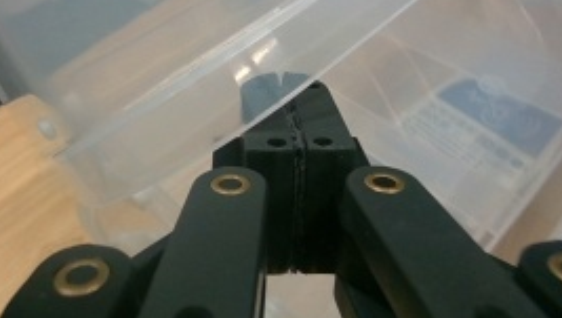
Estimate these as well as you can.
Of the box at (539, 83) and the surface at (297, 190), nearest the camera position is the surface at (297, 190).
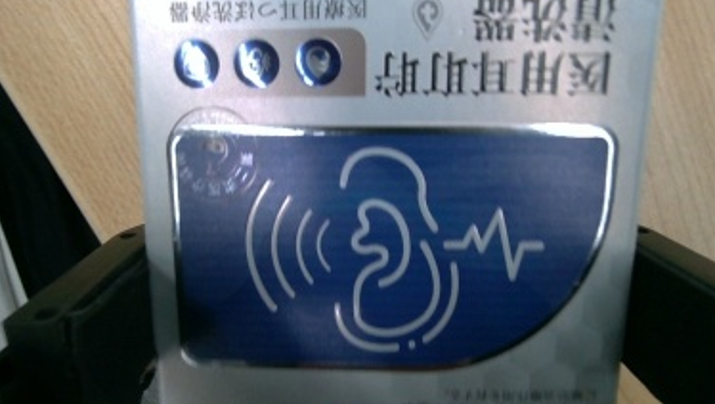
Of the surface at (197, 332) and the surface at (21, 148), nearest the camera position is the surface at (197, 332).
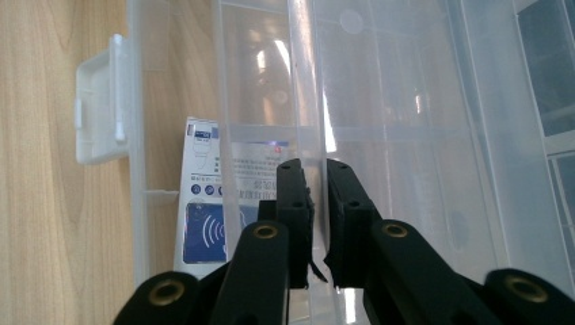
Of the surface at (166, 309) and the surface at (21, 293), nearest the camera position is the surface at (166, 309).
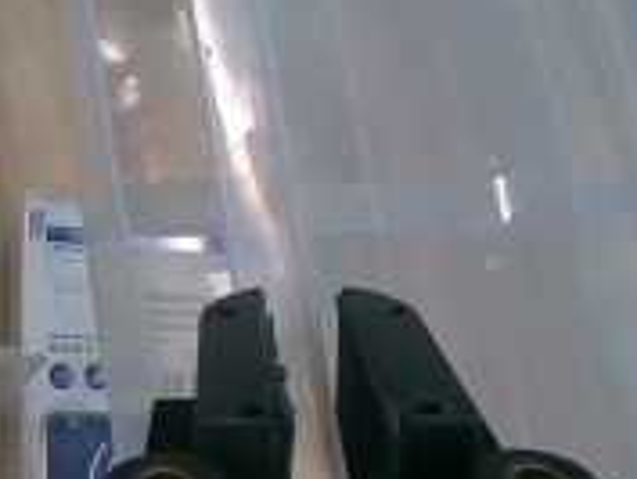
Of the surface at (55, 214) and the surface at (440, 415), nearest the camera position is the surface at (440, 415).
